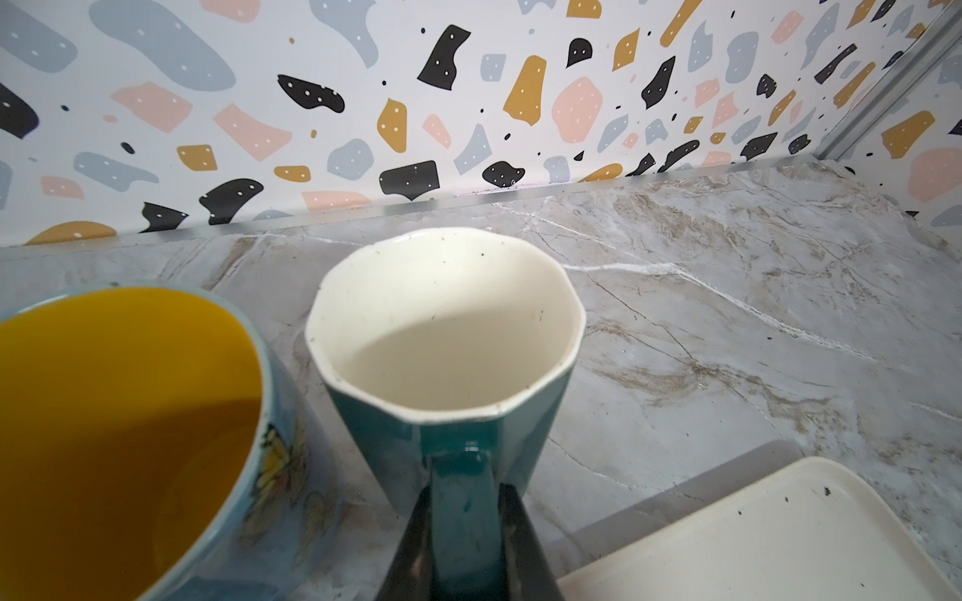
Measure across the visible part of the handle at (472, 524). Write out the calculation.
True span ≈ 1.4 cm
Edges: (431, 527), (500, 523)
Span in pixels = √((500 − 431)² + (527 − 523)²) = 69 px
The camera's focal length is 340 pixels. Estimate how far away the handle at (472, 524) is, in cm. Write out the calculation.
Depth = focal length × true span ÷ span in pixels = 340 × 1.4 ÷ 69 = 6.9 cm
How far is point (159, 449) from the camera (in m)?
0.149
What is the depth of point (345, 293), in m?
0.114
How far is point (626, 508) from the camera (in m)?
0.196
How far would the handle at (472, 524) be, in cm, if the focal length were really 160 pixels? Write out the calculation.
Depth = focal length × true span ÷ span in pixels = 160 × 1.4 ÷ 69 = 3.2 cm
